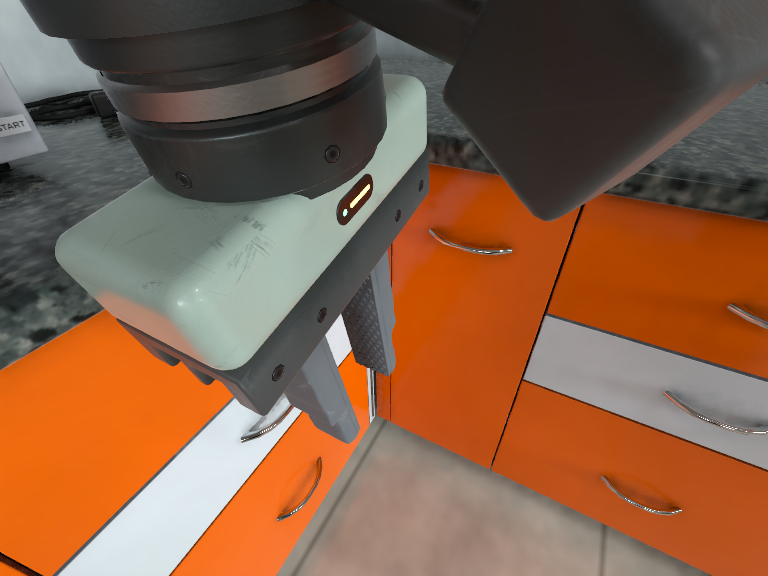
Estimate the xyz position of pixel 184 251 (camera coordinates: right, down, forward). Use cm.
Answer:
(-3.9, -0.7, 7.3)

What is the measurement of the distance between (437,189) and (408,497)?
0.787 metres

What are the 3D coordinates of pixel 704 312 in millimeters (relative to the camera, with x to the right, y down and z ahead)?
(410, 31, 472)

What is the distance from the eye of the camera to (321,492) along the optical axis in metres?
0.822

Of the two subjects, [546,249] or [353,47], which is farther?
[546,249]

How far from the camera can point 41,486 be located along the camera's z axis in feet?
0.951

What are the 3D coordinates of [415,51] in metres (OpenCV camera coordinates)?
(0.093, -0.701, 1.095)

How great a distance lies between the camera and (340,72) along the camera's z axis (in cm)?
7.3

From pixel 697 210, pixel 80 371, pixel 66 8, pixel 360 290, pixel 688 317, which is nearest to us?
pixel 66 8

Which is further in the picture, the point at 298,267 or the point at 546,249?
the point at 546,249

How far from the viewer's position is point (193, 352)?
0.261 ft

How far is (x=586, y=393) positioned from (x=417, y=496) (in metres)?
0.540

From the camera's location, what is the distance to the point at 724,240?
42.1 cm

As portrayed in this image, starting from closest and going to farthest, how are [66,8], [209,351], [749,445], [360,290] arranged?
[66,8] → [209,351] → [360,290] → [749,445]

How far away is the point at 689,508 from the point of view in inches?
26.12

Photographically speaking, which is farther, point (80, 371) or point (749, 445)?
point (749, 445)

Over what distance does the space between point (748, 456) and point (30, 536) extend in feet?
2.846

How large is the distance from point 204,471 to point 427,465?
700mm

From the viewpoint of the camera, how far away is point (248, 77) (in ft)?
0.213

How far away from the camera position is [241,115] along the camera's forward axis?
0.068 meters

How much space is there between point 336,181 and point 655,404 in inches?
27.16

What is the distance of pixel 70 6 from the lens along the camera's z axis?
0.178 ft

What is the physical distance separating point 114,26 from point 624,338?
640 mm
